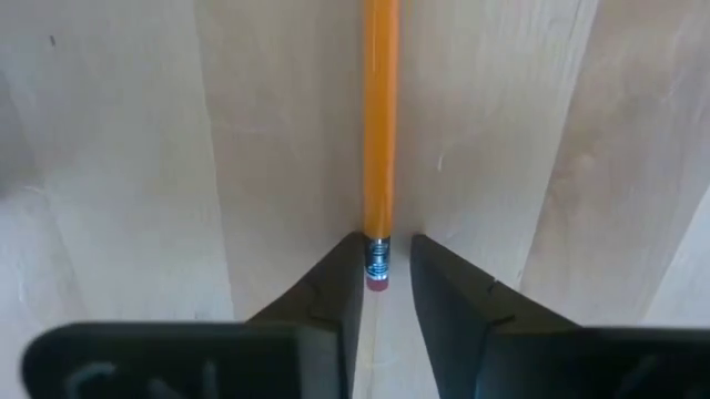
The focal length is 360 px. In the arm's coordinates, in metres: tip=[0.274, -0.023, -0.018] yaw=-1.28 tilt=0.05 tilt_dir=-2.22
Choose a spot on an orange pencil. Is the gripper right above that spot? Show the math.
Orange pencil: pixel (381, 122)
Spot straight below the gripper: (387, 260)
Offset right in the image ≈ -0.004 m
Offset up in the image ≈ 0.043 m
Image right, in the arm's axes = (cos(yaw), sin(yaw)) = (cos(-1.28), sin(-1.28)) = (0.287, -0.958)
Image up, in the arm's axes = (-sin(yaw), cos(yaw)) = (0.958, 0.287)
Move = offset right × image right + offset up × image up = -0.004 × (0.287, -0.958) + 0.043 × (0.958, 0.287) = (0.040, 0.016) m
Target = tip + move = (0.274, -0.023) + (0.040, 0.016) = (0.314, -0.007) m
Distance to move = √(0.040² + 0.016²) = 0.043 m
Lined up (within 0.02 m)? 0.043 ≥ 0.02, so no
